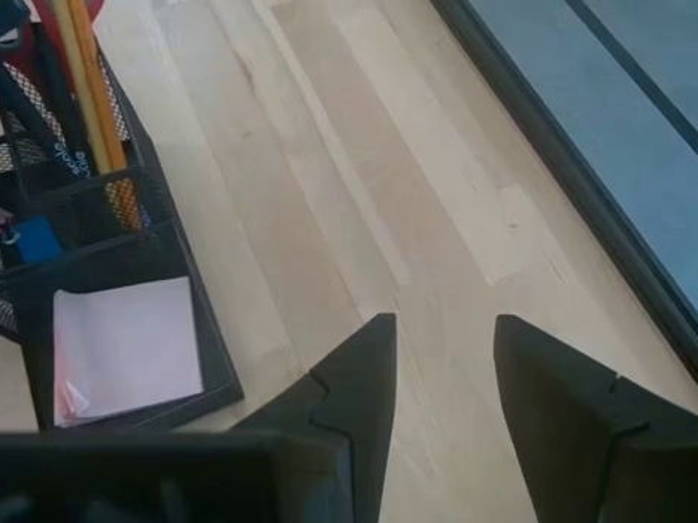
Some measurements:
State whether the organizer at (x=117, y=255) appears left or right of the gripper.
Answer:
Left
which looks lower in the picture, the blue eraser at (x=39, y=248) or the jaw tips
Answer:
The jaw tips
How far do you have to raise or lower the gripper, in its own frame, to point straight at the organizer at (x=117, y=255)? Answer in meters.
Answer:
Down by 0.035 m
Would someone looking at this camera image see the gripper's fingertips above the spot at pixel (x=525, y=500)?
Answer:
Yes
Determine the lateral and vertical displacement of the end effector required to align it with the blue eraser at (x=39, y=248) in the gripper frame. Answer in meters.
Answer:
Left by 0.222 m / down by 0.034 m
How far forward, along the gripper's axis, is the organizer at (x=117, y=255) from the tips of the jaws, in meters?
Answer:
Approximately 0.163 m
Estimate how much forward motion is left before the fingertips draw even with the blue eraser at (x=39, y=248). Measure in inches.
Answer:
Approximately 6.8 in
